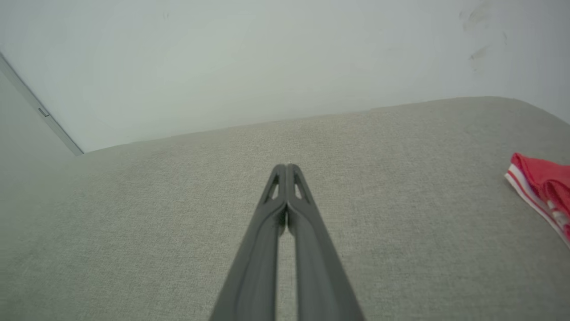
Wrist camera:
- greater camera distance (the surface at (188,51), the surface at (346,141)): the surface at (188,51)
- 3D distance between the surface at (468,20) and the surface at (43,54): 1205 millimeters
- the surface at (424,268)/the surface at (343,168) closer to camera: the surface at (424,268)
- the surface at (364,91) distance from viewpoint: 588 millimeters
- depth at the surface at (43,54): 655 millimeters
